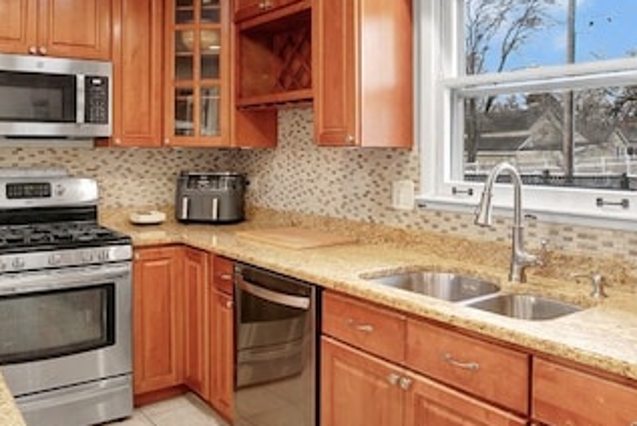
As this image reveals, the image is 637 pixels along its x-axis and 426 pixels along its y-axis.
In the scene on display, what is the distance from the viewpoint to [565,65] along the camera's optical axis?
227 centimetres

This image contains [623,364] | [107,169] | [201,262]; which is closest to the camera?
[623,364]

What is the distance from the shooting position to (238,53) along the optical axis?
340 cm

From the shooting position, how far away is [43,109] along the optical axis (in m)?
3.05

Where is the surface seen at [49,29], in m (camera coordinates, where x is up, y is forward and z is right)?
(0.95, 3.07, -1.39)

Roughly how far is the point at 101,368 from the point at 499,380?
1974 millimetres

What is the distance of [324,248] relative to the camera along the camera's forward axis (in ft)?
9.26

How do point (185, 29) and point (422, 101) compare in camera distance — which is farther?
point (185, 29)

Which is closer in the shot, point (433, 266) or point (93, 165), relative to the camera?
point (433, 266)

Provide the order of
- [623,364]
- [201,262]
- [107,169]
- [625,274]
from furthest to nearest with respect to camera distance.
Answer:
[107,169] > [201,262] > [625,274] > [623,364]

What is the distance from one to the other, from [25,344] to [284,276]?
125 centimetres

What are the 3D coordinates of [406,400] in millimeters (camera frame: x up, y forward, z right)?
(-563, 2004, 265)

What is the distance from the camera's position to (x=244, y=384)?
279 centimetres

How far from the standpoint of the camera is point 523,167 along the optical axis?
2.51 metres

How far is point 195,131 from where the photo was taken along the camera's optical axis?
11.5 feet

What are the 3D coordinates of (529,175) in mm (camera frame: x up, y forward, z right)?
(155, 2482, 817)

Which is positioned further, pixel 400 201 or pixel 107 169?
pixel 107 169

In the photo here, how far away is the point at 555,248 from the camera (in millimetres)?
2262

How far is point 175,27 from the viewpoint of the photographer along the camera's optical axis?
135 inches

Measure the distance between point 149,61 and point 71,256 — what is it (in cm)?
120

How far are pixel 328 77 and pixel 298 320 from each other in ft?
3.42

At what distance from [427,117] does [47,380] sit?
2.05m

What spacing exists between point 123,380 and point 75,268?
607 mm
